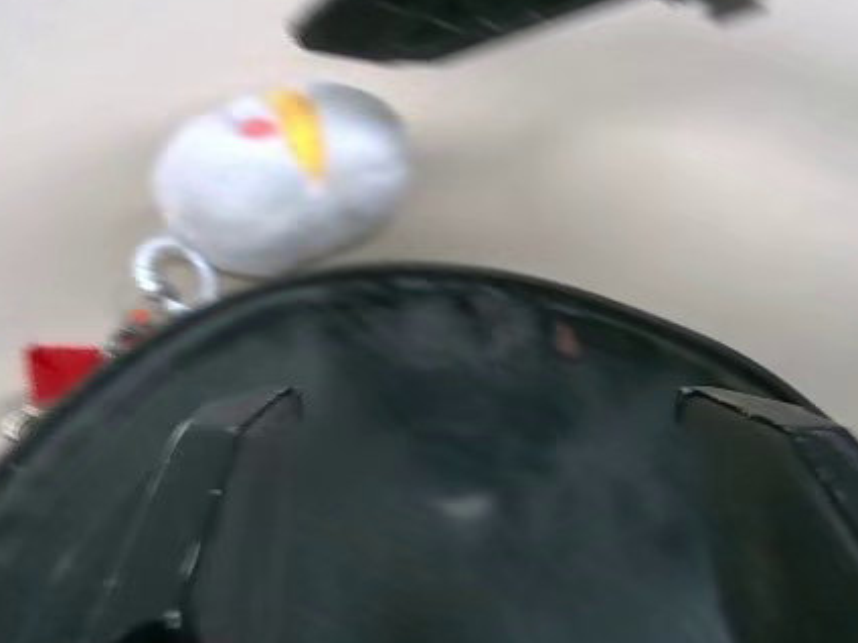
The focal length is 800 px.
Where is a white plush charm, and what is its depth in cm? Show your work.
Position in the image: (272, 180)
Edge pixels: (169, 224), (402, 126)
Size in pixels = √((402 - 169)² + (224 - 126)²) = 253 px
True size ≈ 6.4 cm
Depth = focal length × true size / size in pixels = 800 × 6.4 / 253 = 20.2 cm
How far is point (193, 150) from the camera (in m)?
0.194
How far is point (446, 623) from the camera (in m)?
0.149
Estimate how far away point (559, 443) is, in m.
0.178
